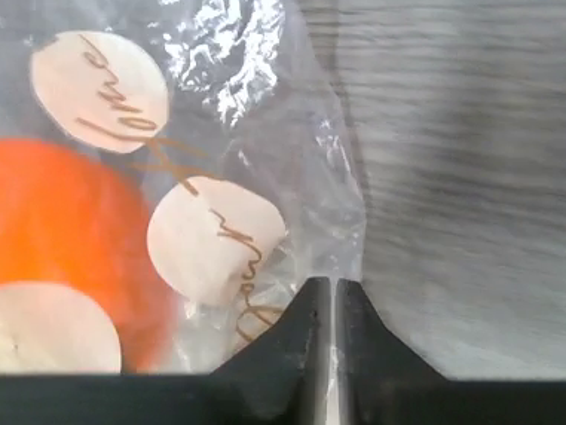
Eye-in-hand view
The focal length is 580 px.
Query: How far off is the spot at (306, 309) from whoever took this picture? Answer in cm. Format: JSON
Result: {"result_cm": 11.7}
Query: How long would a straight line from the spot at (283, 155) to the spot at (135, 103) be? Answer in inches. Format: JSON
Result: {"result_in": 1.8}
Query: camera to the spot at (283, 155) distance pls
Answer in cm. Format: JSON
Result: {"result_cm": 15.9}
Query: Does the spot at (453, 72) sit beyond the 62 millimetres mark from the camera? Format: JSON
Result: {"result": true}
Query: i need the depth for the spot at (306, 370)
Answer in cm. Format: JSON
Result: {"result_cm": 8.6}
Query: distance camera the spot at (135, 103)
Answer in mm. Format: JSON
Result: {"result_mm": 171}
